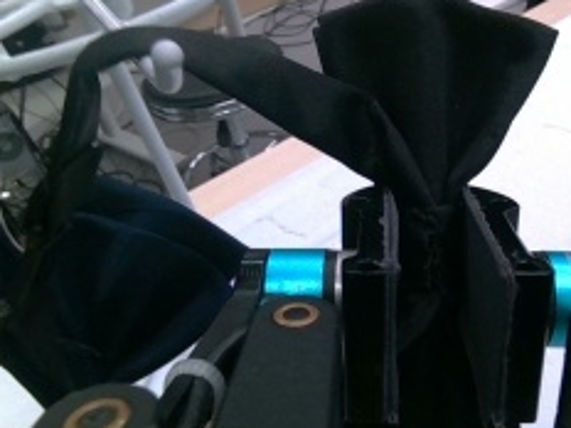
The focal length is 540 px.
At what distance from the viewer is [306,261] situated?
82 mm

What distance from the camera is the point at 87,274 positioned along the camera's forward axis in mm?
144

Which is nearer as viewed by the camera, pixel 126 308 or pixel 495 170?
pixel 126 308

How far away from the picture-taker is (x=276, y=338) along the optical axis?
0.065 m

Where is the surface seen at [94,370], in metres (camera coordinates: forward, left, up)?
(0.142, 0.046, -0.039)

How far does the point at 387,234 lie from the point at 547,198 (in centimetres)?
29.4

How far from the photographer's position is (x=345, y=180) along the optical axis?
0.398m

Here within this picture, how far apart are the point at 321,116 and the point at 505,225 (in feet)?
0.117

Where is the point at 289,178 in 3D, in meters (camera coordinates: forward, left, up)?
(0.419, -0.004, 0.028)

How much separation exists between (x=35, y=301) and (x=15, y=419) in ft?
0.679

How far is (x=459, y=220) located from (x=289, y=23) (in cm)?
252.9

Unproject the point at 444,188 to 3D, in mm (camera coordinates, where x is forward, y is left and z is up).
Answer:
(90, -28, 4)

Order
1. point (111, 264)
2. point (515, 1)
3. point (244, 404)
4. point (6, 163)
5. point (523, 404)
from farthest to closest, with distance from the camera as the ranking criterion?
point (515, 1)
point (6, 163)
point (111, 264)
point (523, 404)
point (244, 404)

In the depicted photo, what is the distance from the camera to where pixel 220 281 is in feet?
0.464

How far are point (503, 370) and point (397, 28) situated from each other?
57 millimetres

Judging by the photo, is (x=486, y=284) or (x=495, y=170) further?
(x=495, y=170)

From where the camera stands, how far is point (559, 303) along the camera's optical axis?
0.230 ft

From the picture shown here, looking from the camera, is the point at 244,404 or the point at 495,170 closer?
the point at 244,404

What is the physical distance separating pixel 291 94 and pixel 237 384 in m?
0.051

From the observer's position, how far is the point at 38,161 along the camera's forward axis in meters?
1.528

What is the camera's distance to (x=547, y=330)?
0.071m

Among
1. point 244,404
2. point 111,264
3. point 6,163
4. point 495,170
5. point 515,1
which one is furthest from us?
point 515,1

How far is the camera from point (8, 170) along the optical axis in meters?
1.493
